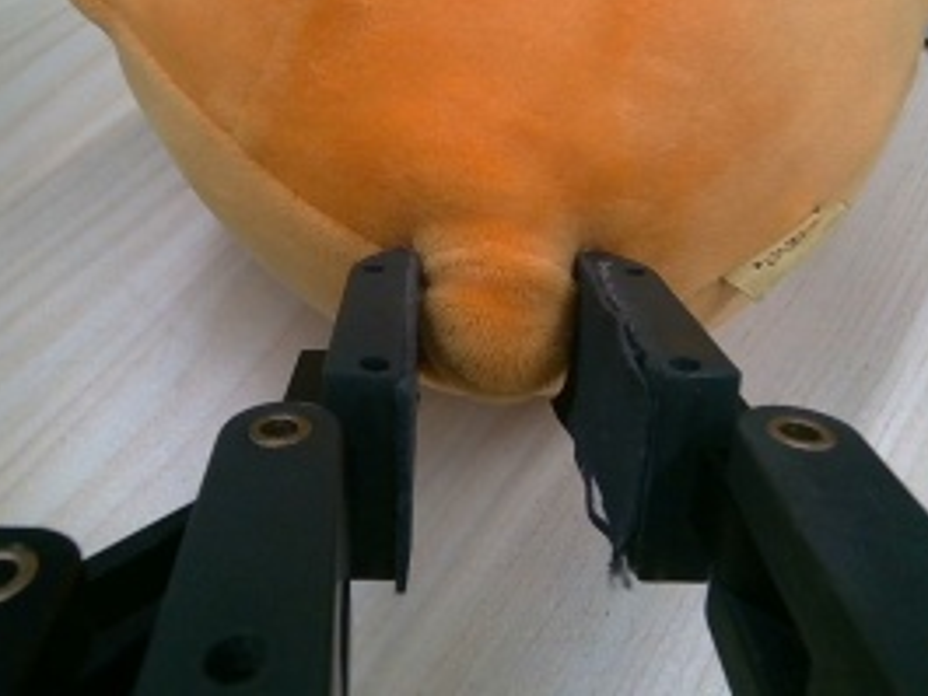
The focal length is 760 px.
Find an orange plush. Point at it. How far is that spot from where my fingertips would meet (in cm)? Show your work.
Where the fingertips would meet: pixel (499, 327), depth ~ 11.4 cm
Orange plush: pixel (499, 61), depth ~ 9.0 cm
Forward = object depth - fingertip depth = 9.0 - 11.4 = -2.4 cm
Right of the fingertips ~ -0.2 cm
Down from the fingertips ~ -3.3 cm
Straight-line distance = sqrt(forward**2 + right**2 + down**2) = sqrt((-2.4)**2 + (-0.2)**2 + (-3.3)**2) = 4.1 cm
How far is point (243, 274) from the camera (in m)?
0.174
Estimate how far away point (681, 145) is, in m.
0.093
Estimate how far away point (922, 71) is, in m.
0.222
